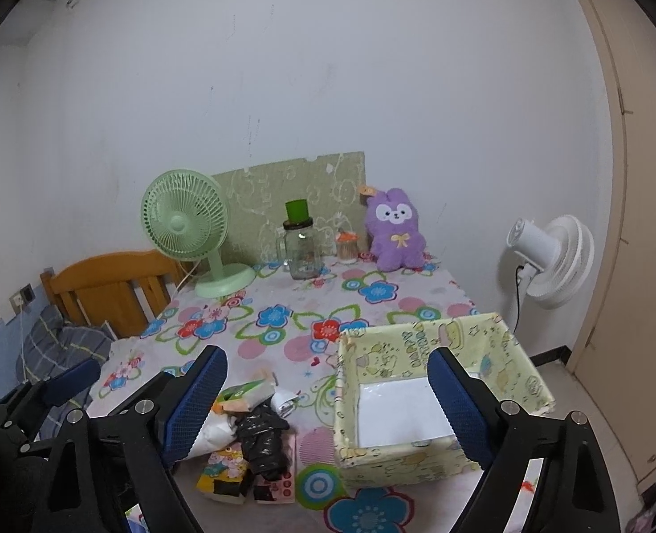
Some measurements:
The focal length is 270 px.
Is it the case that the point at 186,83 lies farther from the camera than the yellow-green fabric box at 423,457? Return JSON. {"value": true}
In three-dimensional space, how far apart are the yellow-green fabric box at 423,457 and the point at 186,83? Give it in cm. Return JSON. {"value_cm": 92.8}
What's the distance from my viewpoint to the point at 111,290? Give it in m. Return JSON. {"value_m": 0.806}
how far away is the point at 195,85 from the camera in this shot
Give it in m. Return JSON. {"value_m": 0.588}
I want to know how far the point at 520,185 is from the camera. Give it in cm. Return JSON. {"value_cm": 69.4}
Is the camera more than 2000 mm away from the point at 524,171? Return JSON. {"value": false}
